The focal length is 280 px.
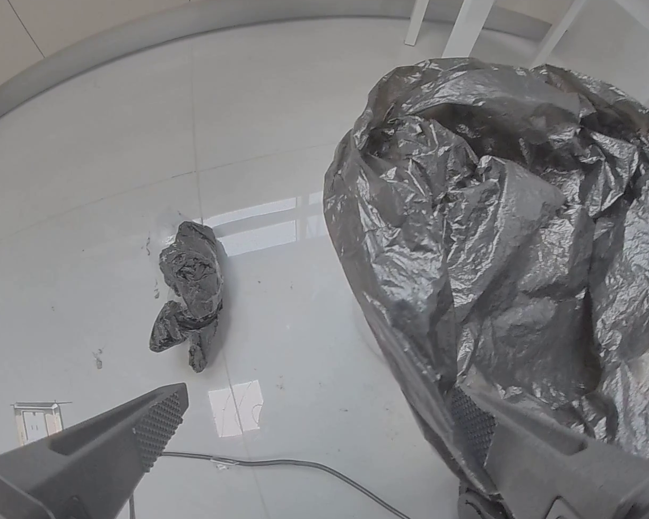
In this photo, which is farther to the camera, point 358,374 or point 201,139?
point 201,139

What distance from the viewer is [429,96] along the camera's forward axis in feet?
0.402

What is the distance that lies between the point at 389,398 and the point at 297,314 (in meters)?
0.162

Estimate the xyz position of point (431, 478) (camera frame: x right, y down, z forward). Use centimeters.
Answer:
(14.5, 29.1, 29.3)

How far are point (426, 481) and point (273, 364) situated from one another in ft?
0.856

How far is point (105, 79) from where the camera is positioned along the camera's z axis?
0.468m

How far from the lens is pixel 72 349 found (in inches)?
11.73

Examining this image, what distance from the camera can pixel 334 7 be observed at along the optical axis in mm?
562

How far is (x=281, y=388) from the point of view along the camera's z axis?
1.044 feet

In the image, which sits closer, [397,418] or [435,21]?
[397,418]

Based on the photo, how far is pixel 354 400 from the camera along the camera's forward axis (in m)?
0.322

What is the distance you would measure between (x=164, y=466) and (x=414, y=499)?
32.8 cm

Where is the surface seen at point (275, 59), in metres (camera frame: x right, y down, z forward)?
(-0.102, -0.437, 0.508)

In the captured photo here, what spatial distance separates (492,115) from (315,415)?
1.123 ft

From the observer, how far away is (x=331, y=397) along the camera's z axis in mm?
320

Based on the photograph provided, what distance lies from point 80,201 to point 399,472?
64.9 cm

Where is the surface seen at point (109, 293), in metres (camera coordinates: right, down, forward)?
(-0.311, 0.050, 0.331)

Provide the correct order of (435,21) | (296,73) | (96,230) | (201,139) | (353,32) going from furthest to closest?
(435,21) > (353,32) > (296,73) > (201,139) > (96,230)

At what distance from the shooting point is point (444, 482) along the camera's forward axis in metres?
0.292

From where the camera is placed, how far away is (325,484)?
28.3 centimetres

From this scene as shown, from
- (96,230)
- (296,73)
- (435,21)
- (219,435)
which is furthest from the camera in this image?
(435,21)

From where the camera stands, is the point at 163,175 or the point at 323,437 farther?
the point at 163,175

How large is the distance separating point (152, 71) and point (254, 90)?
0.277m
